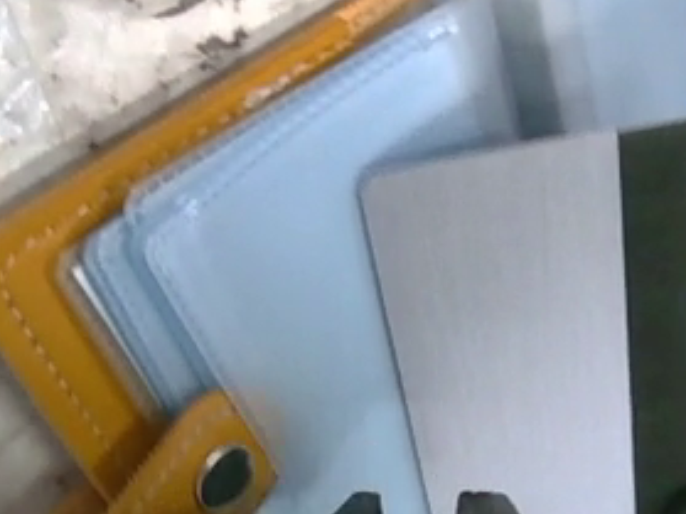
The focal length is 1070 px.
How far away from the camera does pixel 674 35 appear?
0.562ft

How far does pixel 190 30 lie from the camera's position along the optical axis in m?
0.14

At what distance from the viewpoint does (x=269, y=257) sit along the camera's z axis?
0.14 meters

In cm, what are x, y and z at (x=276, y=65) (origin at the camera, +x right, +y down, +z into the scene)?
(-0.8, -2.4, 13.9)

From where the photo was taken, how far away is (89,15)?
0.13 m

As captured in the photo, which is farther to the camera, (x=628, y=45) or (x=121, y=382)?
(x=628, y=45)

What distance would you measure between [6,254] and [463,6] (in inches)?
2.70

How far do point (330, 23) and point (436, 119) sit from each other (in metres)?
0.02

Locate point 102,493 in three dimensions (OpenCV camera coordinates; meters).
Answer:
(-0.031, 0.031, 0.143)

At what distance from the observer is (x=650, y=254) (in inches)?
6.04

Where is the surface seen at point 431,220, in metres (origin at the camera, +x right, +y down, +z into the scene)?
(0.013, -0.005, 0.150)

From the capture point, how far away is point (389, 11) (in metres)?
0.15

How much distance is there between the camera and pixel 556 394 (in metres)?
0.17

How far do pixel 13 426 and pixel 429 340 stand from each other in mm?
59

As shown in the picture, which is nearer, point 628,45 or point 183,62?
point 183,62

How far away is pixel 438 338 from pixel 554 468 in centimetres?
3.5

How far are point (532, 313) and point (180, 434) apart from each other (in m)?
0.06

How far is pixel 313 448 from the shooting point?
15.8 cm

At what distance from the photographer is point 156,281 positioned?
0.13 metres

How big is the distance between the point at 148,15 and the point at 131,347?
3.9 cm
